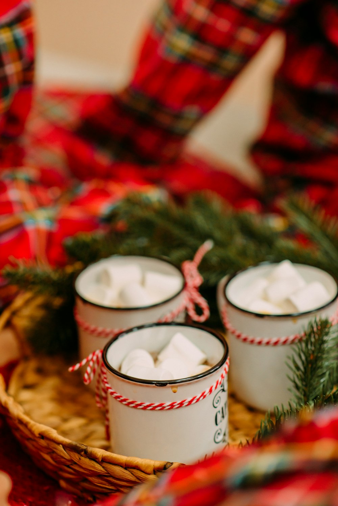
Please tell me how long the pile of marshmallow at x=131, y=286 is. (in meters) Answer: 0.073 metres
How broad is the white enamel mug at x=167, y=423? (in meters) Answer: 0.078 metres
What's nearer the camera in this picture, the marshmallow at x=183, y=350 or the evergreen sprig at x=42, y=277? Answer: the marshmallow
